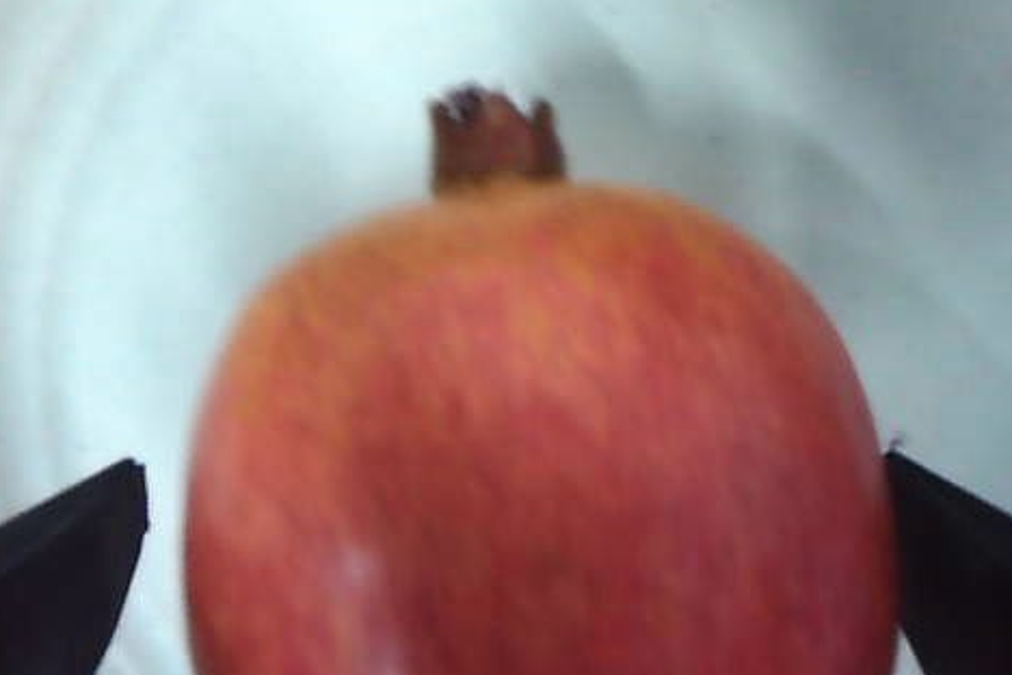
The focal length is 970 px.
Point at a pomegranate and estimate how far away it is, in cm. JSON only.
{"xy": [541, 507], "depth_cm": 7.9}
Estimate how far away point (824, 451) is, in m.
0.089
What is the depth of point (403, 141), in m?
0.147
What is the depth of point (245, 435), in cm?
8.7
